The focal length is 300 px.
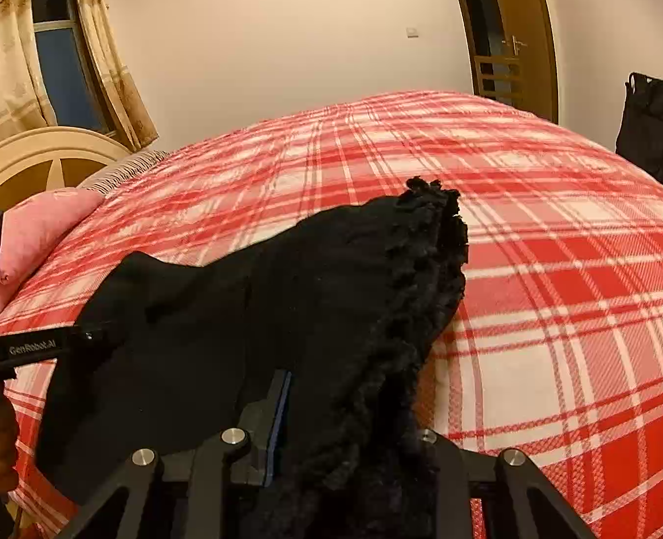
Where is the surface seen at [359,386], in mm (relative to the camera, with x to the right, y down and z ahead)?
(8, 32, 78)

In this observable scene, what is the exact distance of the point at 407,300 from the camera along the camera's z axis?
0.300 feet

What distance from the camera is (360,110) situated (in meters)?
0.927

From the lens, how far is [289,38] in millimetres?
1597

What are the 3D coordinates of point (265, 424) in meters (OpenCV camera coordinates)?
(-0.019, 0.045, 0.080)

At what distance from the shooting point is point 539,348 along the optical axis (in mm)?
137

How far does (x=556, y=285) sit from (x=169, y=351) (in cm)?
26.5

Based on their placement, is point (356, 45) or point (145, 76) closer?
point (145, 76)

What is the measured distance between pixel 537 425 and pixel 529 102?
8.263 ft

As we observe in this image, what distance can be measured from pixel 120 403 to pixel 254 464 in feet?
0.473

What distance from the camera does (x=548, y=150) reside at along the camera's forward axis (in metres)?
0.385

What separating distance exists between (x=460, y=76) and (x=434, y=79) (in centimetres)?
22.9

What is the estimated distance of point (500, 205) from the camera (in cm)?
25.9

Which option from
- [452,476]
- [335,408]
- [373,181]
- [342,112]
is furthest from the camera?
[342,112]

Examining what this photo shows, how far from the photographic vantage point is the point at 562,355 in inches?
5.05

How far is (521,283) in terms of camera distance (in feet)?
0.580

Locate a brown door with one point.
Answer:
[510,34]
